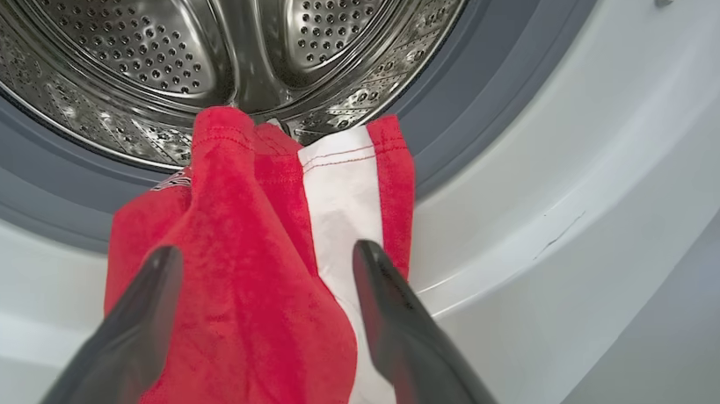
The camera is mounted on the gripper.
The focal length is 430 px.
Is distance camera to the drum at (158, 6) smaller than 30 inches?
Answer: Yep
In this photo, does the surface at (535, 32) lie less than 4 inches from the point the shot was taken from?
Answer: Nope
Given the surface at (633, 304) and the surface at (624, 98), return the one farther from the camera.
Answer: The surface at (633, 304)
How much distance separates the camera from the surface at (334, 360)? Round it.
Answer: About 8 inches
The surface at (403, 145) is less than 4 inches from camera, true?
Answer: Nope
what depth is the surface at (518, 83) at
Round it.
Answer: About 8 inches
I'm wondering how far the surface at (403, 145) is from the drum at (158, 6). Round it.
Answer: About 16 inches
